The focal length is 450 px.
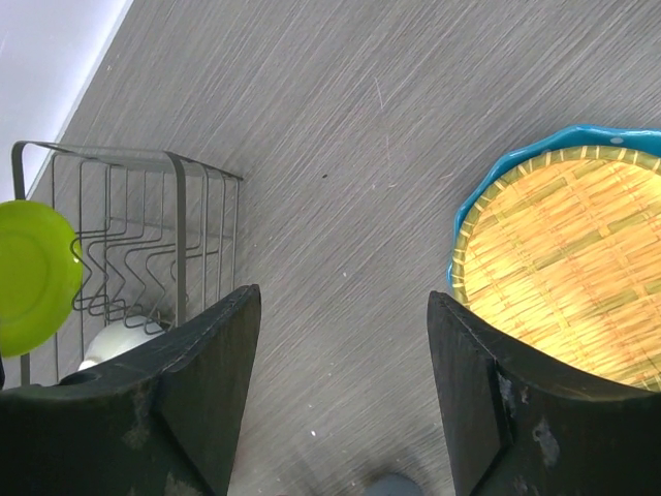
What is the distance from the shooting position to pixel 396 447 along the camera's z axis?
1.364 feet

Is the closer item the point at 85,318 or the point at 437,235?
the point at 437,235

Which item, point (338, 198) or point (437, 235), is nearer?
point (437, 235)

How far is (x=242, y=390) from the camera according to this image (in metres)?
0.130

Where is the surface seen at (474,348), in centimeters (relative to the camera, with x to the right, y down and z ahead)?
(3.0, 2.1, 9.3)

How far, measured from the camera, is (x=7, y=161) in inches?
24.93

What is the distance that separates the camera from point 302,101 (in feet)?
1.407

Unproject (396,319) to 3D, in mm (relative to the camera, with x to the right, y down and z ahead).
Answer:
(60, 65, 403)

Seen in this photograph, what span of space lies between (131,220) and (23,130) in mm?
205

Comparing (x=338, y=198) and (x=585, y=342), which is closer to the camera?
(x=585, y=342)

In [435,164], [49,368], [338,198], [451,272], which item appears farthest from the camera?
[49,368]

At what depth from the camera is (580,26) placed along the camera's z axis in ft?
1.012

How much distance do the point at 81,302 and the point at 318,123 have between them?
0.440 m

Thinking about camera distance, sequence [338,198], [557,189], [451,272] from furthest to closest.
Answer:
[338,198]
[451,272]
[557,189]

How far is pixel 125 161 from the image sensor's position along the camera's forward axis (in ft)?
1.843

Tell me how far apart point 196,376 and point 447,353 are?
0.064 m

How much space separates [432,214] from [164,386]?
0.326 metres

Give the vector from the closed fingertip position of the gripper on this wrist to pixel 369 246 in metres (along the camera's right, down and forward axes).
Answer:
(0.033, -0.019, 0.260)

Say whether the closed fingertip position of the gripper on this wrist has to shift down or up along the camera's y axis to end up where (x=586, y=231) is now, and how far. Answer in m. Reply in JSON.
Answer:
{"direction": "up", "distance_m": 0.028}

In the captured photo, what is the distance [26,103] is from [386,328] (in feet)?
1.759

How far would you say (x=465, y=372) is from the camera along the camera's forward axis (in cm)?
9.8

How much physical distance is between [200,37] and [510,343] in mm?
492

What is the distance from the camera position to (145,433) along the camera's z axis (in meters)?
0.069

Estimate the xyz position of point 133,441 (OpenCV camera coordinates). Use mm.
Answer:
(-28, 28, 65)

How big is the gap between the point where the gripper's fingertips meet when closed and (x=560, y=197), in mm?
226

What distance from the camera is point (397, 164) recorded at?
38.8 cm

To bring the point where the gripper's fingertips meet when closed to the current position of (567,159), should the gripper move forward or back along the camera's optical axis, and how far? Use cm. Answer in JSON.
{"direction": "forward", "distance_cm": 14.2}
